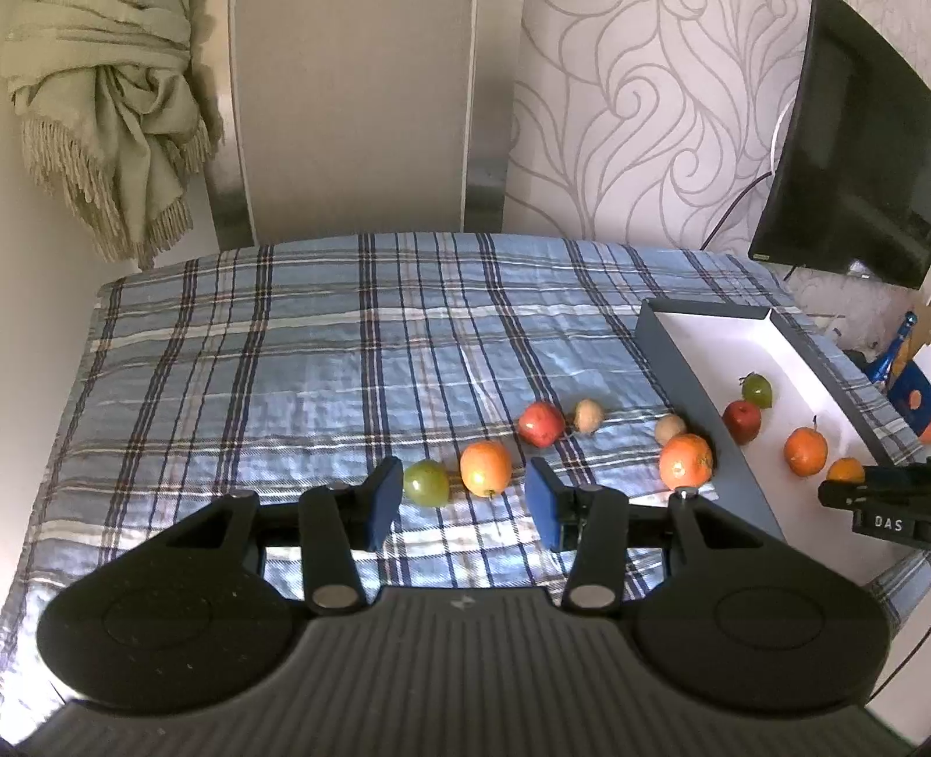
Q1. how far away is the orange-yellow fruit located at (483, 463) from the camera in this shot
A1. 24.9 cm.

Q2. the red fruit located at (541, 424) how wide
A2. 2.8 cm.

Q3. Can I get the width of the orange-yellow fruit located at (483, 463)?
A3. 3.0 cm.

